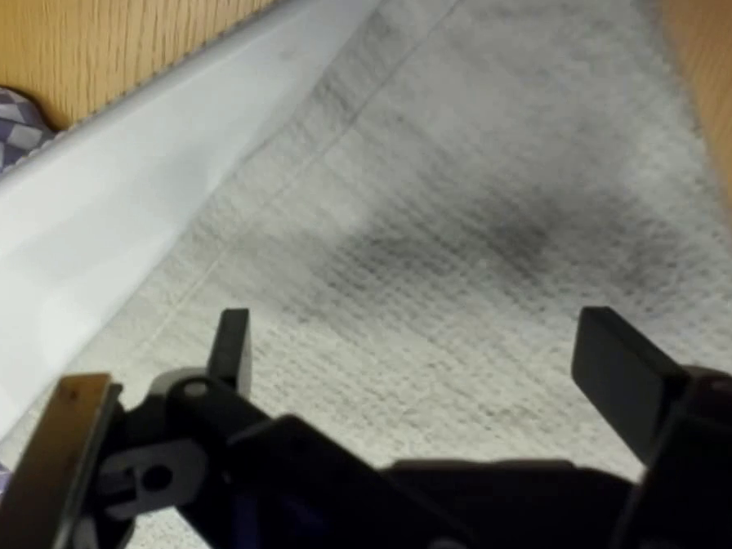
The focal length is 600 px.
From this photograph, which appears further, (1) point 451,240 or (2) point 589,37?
(1) point 451,240

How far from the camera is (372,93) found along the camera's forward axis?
0.526 feet

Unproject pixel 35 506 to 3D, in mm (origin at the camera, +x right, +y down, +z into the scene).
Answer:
(-47, 33, 81)

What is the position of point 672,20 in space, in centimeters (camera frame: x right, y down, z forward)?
(14.4, -12.1, 29.8)

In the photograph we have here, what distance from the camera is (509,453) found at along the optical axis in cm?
19.9

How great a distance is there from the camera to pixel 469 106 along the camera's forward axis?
0.523 ft

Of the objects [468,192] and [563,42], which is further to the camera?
[468,192]

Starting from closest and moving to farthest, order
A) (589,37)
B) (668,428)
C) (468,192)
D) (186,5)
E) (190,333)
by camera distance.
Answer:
(668,428) → (589,37) → (468,192) → (190,333) → (186,5)

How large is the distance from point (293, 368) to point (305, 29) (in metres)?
0.105

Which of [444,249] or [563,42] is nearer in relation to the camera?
[563,42]

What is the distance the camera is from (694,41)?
30.1cm

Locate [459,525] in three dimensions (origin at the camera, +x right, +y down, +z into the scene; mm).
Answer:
(11, 31, 76)

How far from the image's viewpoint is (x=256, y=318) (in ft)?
0.621

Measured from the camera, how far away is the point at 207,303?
0.187m

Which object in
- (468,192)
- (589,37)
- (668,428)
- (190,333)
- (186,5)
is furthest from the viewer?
(186,5)

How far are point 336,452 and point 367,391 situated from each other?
11.1cm

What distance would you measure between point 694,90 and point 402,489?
0.989 feet

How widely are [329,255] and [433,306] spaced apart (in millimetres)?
35

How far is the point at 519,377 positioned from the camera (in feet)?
0.627

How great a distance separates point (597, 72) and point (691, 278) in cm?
6.3

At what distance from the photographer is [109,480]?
0.103 metres

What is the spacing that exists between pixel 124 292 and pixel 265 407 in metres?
0.063

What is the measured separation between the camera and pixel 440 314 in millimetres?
187
